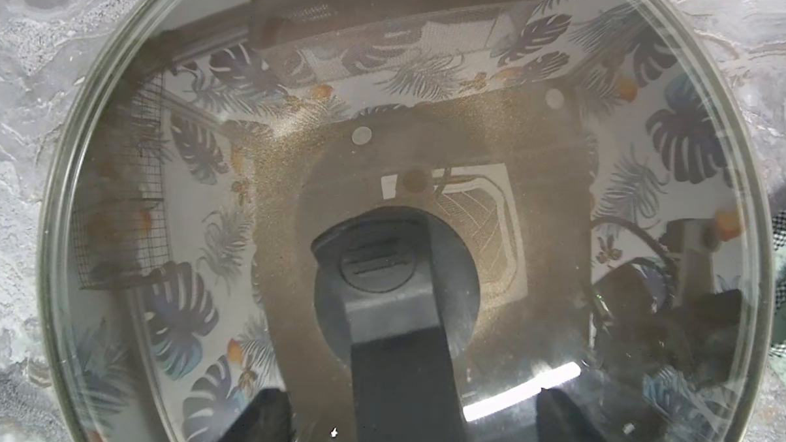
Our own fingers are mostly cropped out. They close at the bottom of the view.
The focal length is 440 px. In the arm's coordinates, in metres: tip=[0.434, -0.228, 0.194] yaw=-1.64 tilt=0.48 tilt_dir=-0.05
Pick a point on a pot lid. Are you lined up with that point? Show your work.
Pot lid: at (269, 135)
Spot straight below the gripper: (415, 347)
Error right in the picture ≈ -0.090 m
Error up in the picture ≈ 0.071 m
Picture right, in the arm's axes = (cos(yaw), sin(yaw)) = (cos(-1.64), sin(-1.64)) = (-0.069, -0.998)
Picture up, in the arm's axes = (-sin(yaw), cos(yaw)) = (0.998, -0.069)
Move = error right * picture right + error up * picture up = -0.090 * (-0.069, -0.998) + 0.071 * (0.998, -0.069) = (0.077, 0.085) m
New position = tip + move = (0.434, -0.228) + (0.077, 0.085) = (0.511, -0.143) m
Length of the move = sqrt(0.077^2 + 0.085^2) = 0.115 m
Lined up (within 0.02 m)? 0.115 >= 0.02, so no
